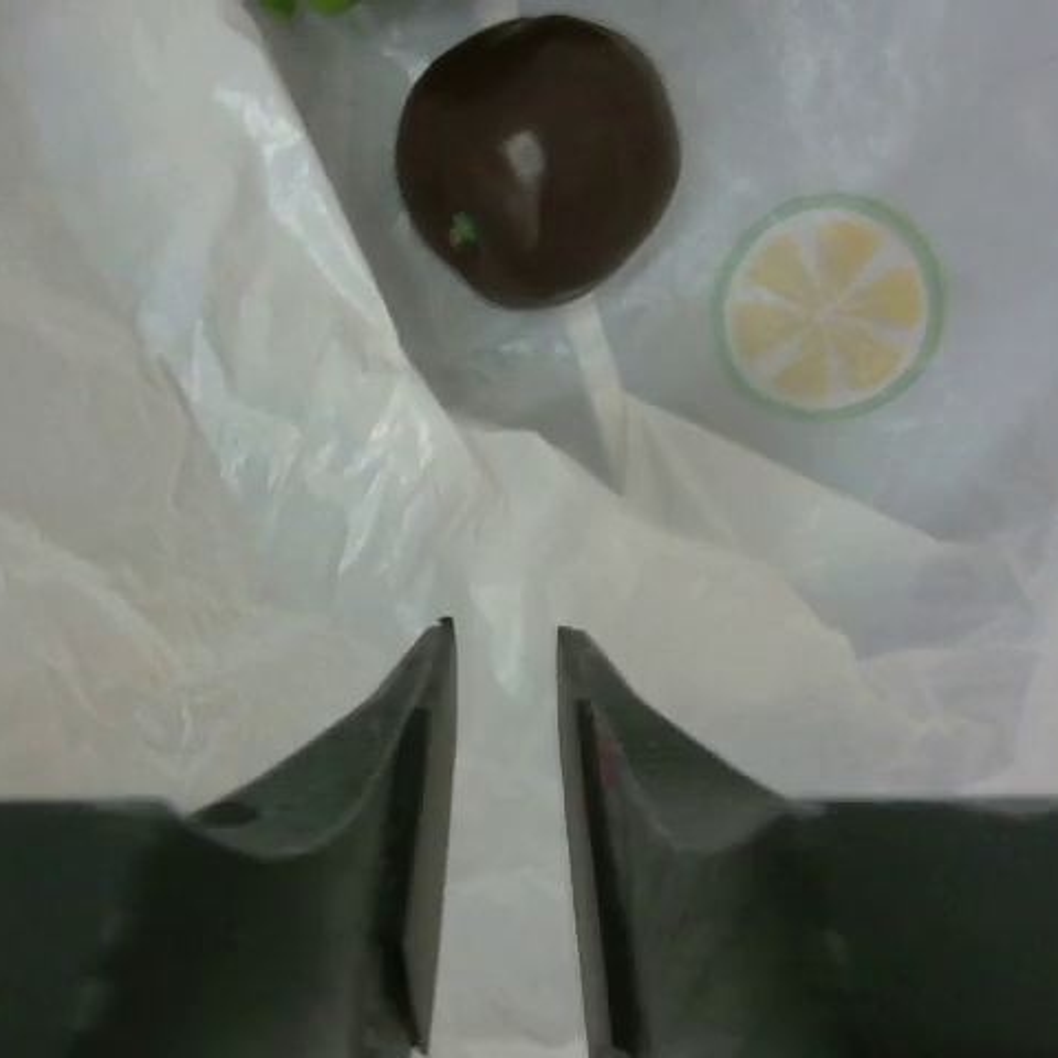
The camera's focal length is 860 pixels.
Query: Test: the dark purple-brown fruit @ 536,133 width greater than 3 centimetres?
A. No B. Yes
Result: B
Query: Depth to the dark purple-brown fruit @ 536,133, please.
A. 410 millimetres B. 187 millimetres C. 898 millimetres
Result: B
